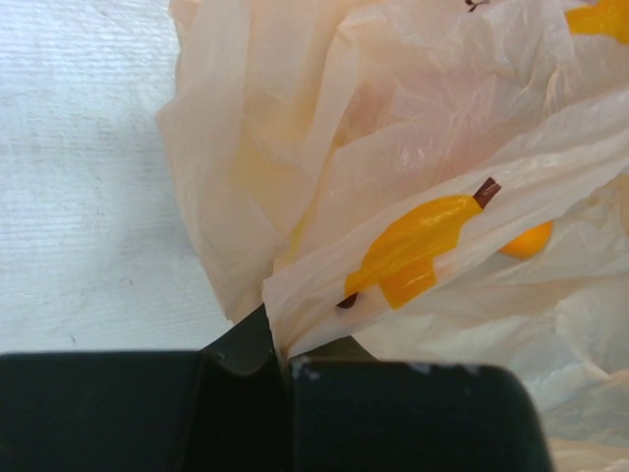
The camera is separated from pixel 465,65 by 239 mm.
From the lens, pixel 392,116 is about 245 mm away.
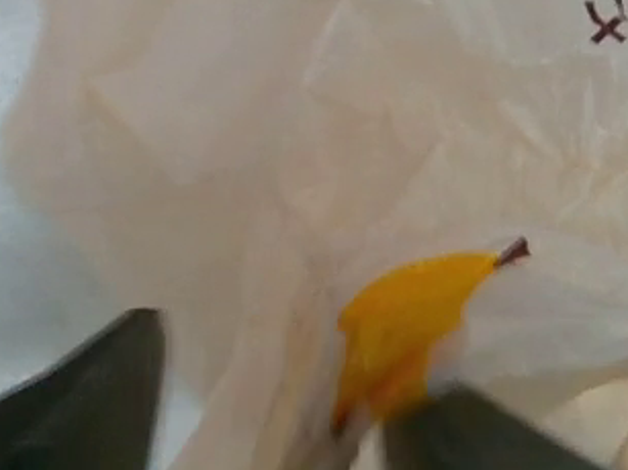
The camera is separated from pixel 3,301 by 300 mm.
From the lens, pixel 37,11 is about 299 mm away.
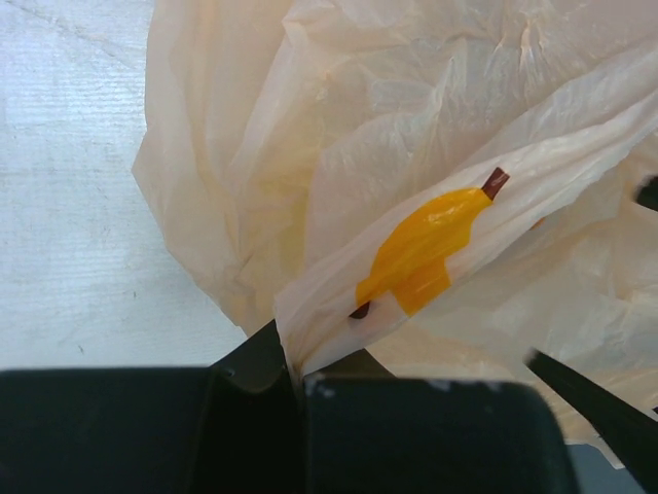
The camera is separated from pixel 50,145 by 223 mm.
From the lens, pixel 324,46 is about 239 mm away.
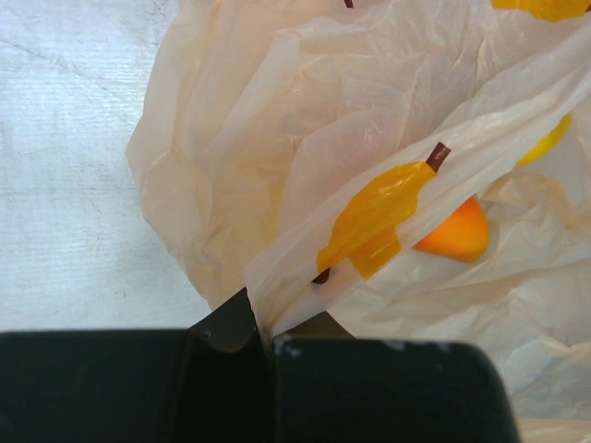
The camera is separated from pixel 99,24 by 219 mm.
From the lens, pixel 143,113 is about 234 mm away.
